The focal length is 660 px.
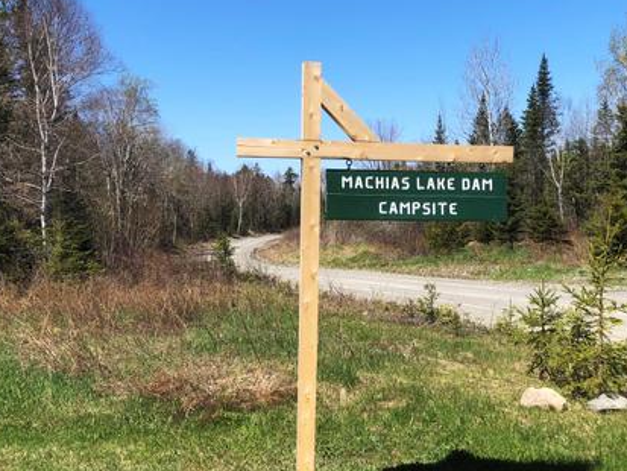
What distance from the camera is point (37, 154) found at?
27.9 metres

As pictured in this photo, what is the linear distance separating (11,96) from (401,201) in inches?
1154

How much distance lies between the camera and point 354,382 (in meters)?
7.45

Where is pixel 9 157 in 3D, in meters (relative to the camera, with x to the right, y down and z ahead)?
(-11.39, -2.92, 26.53)

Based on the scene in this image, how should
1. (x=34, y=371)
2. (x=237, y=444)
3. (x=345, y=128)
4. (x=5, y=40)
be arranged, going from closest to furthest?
(x=345, y=128) < (x=237, y=444) < (x=34, y=371) < (x=5, y=40)

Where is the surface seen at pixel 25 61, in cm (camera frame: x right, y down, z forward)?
(-1162, -704, 2862)

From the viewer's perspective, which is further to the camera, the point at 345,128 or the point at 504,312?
the point at 504,312

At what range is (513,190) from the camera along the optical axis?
33.2 meters

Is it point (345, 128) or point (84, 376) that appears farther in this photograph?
point (84, 376)

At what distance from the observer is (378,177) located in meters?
3.74

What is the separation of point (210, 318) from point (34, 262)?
10.9m

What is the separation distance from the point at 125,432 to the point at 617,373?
16.3 ft

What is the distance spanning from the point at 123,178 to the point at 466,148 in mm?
41527

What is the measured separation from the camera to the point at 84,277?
55.1 feet

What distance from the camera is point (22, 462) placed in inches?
208

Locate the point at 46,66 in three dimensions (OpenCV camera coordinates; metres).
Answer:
(-10.33, -6.58, 27.39)

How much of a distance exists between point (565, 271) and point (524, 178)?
18590 millimetres

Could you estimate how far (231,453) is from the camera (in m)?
5.38

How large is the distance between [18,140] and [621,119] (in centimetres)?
2458

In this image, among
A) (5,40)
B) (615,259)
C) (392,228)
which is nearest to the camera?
(615,259)

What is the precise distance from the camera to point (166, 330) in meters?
10.6

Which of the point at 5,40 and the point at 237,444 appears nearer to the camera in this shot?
the point at 237,444

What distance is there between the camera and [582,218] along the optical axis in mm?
34552
